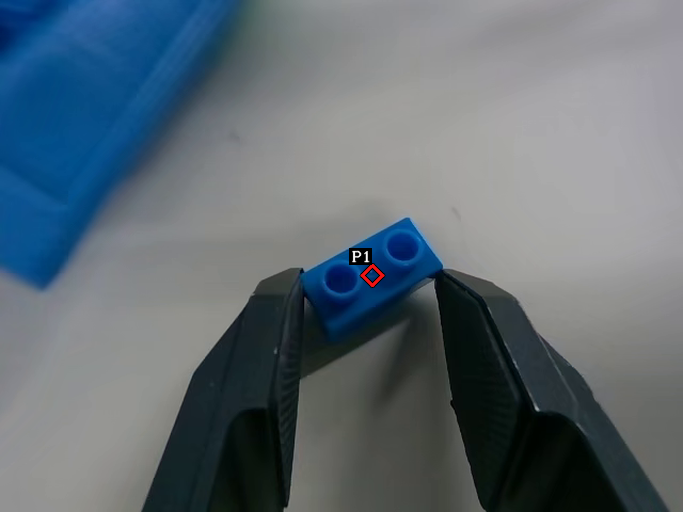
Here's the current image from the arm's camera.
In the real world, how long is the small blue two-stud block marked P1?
About 30 mm.
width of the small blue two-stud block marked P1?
It's about 16 mm across.
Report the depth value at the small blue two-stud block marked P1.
I'd say 95 mm.
